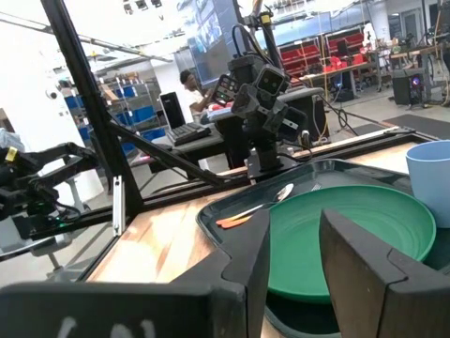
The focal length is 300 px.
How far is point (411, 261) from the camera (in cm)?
6.7
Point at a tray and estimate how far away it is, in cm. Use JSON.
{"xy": [303, 319], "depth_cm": 30.7}
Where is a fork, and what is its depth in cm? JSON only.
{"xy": [226, 226], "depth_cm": 59.0}
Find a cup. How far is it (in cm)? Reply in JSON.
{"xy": [438, 172], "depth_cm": 37.8}
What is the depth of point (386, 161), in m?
0.735
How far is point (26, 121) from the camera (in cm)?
316.4
